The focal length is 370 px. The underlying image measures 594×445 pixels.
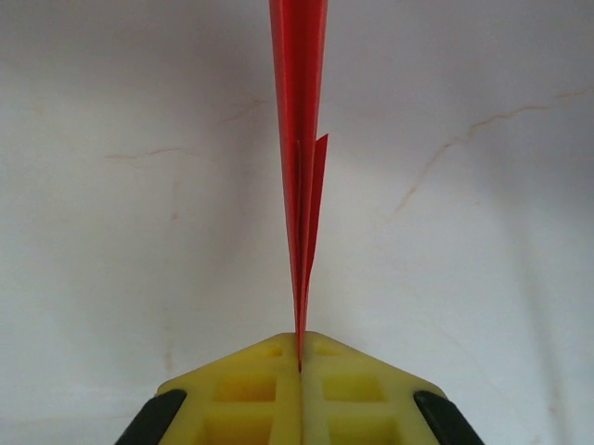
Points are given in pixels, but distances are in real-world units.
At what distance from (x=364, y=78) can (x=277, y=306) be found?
14.2 cm

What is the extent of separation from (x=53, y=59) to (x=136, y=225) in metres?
0.09

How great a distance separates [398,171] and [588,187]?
0.489 feet

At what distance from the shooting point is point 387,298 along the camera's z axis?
215 millimetres

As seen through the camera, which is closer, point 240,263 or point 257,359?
point 257,359

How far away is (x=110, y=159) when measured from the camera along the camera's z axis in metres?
0.18

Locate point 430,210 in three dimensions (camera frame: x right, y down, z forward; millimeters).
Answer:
(83, -7, 224)

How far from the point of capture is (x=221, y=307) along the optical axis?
193 mm

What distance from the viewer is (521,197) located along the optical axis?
0.789 ft

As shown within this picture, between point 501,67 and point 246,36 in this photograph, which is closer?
point 246,36

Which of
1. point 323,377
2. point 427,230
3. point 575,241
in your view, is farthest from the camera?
point 575,241

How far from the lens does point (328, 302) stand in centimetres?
20.7

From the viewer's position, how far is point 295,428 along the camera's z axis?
0.06 metres

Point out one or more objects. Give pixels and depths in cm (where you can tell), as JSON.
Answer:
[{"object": "worktop", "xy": [139, 232], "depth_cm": 18.5}, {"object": "folded red paper", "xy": [298, 139]}]

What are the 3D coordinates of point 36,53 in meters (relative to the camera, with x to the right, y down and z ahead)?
(-0.126, -0.083, 0.176)

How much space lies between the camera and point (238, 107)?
19.8cm

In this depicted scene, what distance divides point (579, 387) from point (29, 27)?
0.39 metres

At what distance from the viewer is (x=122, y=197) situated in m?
0.18
